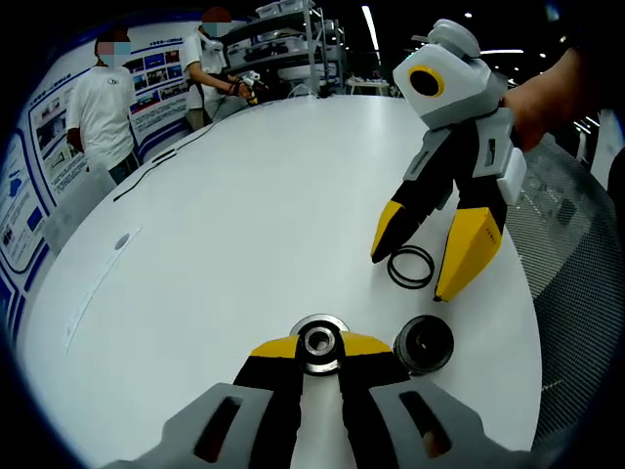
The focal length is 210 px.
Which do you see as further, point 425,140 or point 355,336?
point 425,140

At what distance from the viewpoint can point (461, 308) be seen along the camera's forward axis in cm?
13.9

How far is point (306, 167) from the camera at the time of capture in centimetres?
33.7

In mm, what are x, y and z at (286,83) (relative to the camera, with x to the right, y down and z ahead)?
(-378, -1991, 2072)

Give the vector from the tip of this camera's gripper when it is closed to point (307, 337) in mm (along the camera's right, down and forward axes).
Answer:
(-9, 4, 6)

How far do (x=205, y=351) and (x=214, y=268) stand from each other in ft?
0.295

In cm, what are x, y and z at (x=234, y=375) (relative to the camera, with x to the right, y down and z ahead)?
(-6.0, 10.1, 12.1)

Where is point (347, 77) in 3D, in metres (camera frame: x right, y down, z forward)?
(0.637, -3.338, 3.272)

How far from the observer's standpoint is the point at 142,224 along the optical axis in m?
0.284

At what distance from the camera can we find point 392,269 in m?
0.176

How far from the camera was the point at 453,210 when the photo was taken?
227 mm

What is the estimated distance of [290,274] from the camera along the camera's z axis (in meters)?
0.185

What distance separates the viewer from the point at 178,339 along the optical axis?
0.140m

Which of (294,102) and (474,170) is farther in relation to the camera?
(294,102)

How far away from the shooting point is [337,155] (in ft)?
1.195

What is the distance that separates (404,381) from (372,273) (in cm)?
12.3

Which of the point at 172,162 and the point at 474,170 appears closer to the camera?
the point at 474,170

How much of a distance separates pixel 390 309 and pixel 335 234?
98mm

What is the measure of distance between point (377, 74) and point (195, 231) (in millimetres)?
5127

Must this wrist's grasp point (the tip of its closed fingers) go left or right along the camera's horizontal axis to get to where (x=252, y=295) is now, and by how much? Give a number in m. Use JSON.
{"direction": "left", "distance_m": 0.060}

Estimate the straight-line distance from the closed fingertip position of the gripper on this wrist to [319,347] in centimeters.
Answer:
1.7

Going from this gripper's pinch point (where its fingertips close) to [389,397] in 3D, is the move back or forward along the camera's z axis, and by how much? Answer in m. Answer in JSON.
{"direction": "back", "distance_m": 0.066}

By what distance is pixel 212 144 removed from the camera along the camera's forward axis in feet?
1.901

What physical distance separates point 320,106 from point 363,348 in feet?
3.297

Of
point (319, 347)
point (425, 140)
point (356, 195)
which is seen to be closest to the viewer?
point (319, 347)

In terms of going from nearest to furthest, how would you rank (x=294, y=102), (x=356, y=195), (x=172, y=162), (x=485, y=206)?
1. (x=485, y=206)
2. (x=356, y=195)
3. (x=172, y=162)
4. (x=294, y=102)

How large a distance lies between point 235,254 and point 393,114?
76.9cm
